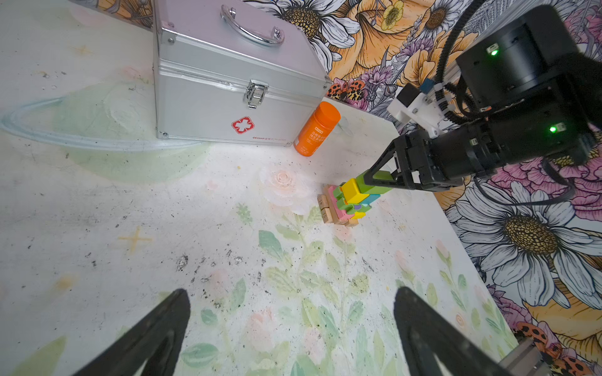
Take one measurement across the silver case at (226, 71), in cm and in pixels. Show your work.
Real span ≈ 25.2 cm
Edges: (154, 71), (326, 73)
Span in pixels = sqrt((326 - 154)^2 + (73 - 71)^2) = 172 px
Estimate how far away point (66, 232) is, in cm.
22.6
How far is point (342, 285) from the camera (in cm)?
35.6
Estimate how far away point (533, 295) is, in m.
0.549
